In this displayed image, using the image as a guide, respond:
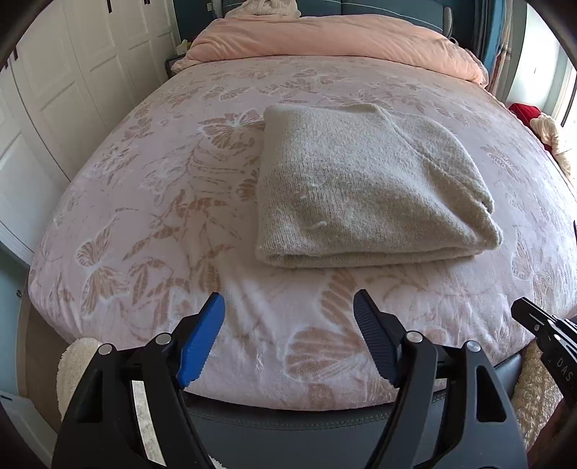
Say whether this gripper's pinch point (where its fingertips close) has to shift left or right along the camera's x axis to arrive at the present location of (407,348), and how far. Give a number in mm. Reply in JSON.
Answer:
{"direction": "right", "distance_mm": 44}

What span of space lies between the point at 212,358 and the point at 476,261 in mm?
299

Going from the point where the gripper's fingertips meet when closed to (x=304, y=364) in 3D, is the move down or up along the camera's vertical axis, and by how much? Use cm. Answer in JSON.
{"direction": "down", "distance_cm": 7.1}

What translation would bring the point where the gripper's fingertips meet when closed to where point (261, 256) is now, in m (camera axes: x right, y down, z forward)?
(-0.021, -0.017, 0.048)

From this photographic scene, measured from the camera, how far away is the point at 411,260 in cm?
18.5

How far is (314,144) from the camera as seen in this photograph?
0.630 ft

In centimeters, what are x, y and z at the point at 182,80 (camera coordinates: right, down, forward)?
(-36.8, -53.8, 57.4)

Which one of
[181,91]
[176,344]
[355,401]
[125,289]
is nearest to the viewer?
[176,344]

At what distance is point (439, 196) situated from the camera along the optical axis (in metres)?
0.177

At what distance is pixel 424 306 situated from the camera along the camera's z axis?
17.2cm

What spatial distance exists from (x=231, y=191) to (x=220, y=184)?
0.067 feet

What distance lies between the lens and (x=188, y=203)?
0.808ft

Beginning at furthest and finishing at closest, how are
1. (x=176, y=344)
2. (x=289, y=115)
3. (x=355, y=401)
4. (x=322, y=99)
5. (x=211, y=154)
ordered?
(x=322, y=99) → (x=211, y=154) → (x=289, y=115) → (x=355, y=401) → (x=176, y=344)

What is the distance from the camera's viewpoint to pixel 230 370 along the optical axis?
0.158 m

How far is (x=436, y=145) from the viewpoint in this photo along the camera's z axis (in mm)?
207

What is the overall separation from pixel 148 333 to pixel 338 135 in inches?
10.69

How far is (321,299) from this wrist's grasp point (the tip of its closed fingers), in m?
0.063

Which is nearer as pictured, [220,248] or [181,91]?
[220,248]

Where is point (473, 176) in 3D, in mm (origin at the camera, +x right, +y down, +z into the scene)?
(198, -62, 170)

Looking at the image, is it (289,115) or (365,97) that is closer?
(289,115)

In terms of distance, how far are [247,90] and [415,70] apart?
844mm

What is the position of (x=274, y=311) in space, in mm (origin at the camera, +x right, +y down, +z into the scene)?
(-11, 65, 178)

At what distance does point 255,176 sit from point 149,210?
14.5 centimetres

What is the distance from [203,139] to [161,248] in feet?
0.690

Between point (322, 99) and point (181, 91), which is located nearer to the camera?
point (322, 99)

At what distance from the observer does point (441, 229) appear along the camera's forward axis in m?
0.160

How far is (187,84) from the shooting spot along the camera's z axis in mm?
533
